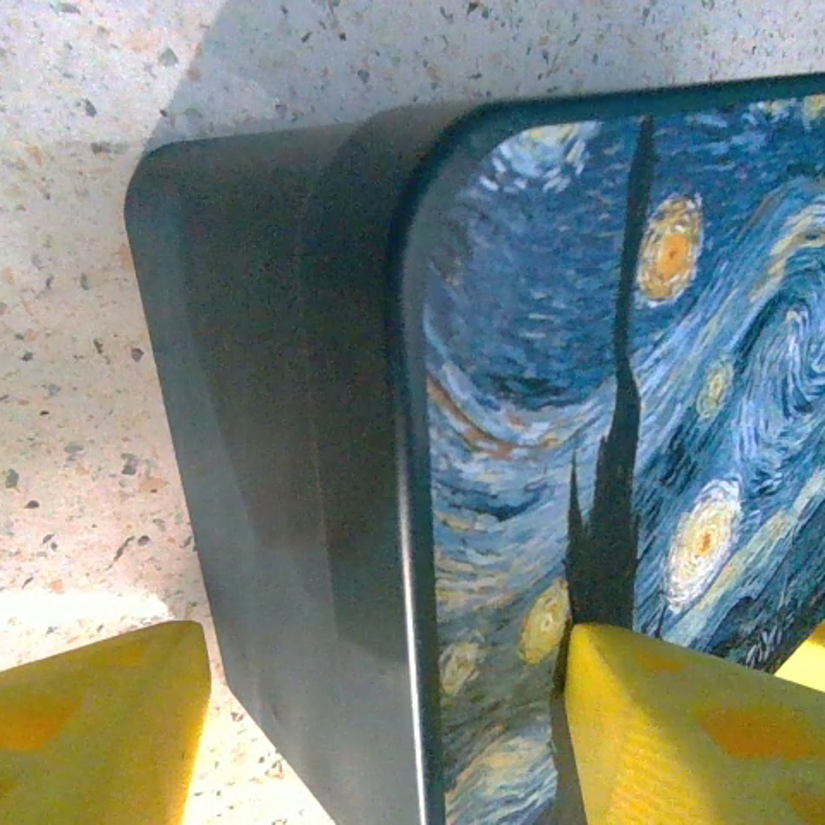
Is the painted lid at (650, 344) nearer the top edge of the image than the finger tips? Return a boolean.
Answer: True.
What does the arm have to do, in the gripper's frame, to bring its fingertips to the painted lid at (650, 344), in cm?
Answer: The hand-frame displacement from the fingertips to the painted lid at (650, 344) is 3.1 centimeters to the right, 4.4 centimeters up and 0.6 centimeters forward.
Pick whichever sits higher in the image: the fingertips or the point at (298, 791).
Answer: In the image, the fingertips appear higher than the point at (298, 791).
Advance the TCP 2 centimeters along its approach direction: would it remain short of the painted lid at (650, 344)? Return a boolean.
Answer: False
